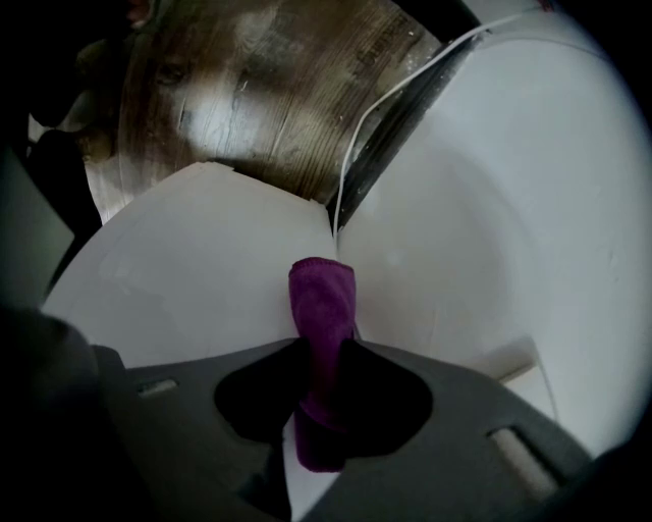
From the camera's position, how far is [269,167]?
0.263 m

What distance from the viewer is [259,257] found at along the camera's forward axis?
158 millimetres

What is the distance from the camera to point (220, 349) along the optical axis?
3.45 inches

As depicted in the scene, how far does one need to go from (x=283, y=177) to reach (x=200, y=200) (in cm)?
16.8

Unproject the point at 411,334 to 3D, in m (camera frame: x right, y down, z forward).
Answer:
(0.061, 0.054, 0.098)

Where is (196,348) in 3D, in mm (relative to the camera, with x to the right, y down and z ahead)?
(-90, 60, 78)

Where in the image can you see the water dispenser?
(193, 275)

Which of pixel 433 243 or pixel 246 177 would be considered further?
pixel 246 177

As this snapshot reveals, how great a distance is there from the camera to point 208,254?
12.7 centimetres

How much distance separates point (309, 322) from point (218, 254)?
4.35 inches

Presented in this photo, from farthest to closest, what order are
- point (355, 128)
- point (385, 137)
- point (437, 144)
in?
point (355, 128) → point (385, 137) → point (437, 144)

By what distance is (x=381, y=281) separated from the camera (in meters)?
0.143

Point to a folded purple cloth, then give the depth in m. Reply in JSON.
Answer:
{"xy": [324, 297], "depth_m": 0.109}

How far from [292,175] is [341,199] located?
0.371 feet

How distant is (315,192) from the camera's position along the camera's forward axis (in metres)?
0.310

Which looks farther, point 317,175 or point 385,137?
point 317,175

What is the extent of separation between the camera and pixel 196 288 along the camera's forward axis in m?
0.103

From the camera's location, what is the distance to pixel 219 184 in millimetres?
201

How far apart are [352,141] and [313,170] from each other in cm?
9.3
